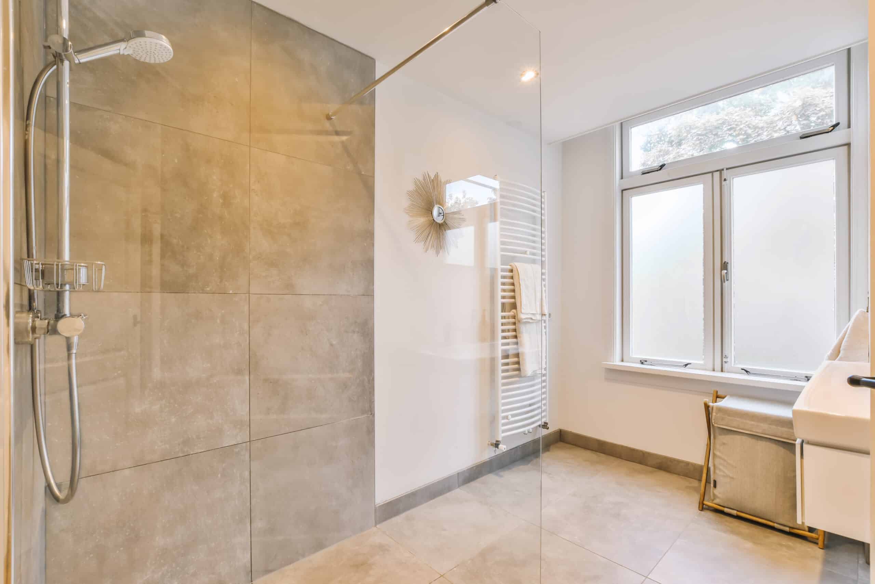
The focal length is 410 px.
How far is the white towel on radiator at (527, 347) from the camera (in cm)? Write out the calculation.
Edge pixels: (518, 311), (522, 376)
Physical size ≈ 29.5 cm
Size in pixels = sqrt((522 - 518)^2 + (376 - 311)^2) = 65 px
Depth = focal length * physical size / size in pixels = 410 * 29.5 / 65 = 186.1 cm
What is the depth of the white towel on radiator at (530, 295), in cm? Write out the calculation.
Edge pixels: (524, 263), (532, 321)
Physical size ≈ 26.0 cm
Size in pixels = sqrt((532 - 524)^2 + (321 - 263)^2) = 59 px
Depth = focal length * physical size / size in pixels = 410 * 26.0 / 59 = 180.7 cm
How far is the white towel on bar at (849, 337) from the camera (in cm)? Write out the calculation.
Edge pixels: (859, 309), (859, 362)
Physical size ≈ 23.0 cm
Size in pixels = 362 - 309 = 53 px
Depth = focal length * physical size / size in pixels = 410 * 23.0 / 53 = 177.9 cm
